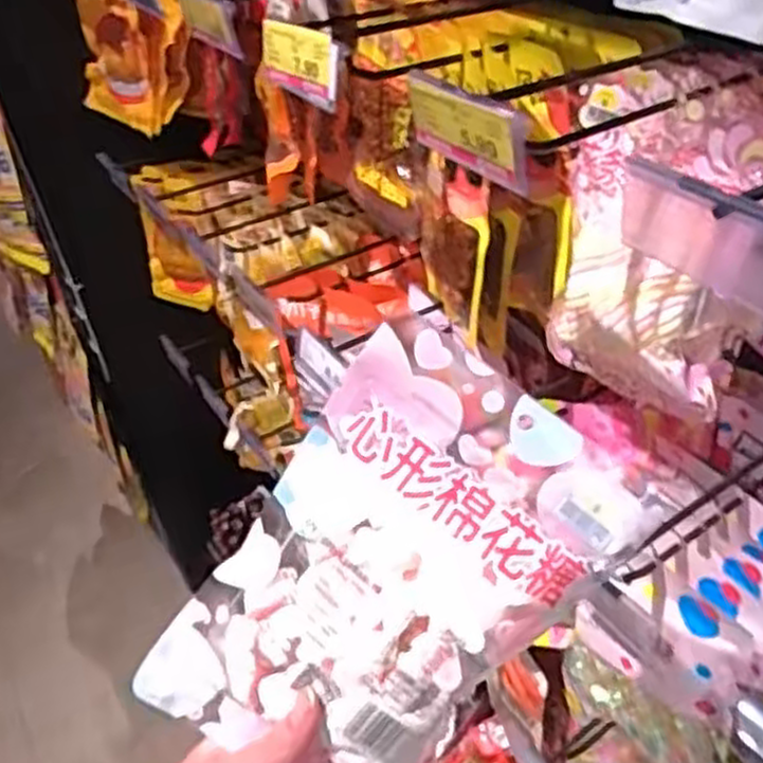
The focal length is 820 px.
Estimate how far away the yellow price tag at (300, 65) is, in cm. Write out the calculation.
Endpoints: (264, 20), (333, 111)
Physical size ~ 7.7 cm
Size in the image = sqrt((333 - 264)**2 + (111 - 20)**2) = 114 px
Depth = focal length * physical size / size in the image = 820 * 7.7 / 114 = 55.4 cm
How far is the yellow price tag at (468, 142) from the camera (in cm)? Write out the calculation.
Endpoints: (411, 73), (525, 196)
Physical size ~ 9.2 cm
Size in the image = sqrt((525 - 411)**2 + (196 - 73)**2) = 168 px
Depth = focal length * physical size / size in the image = 820 * 9.2 / 168 = 44.9 cm
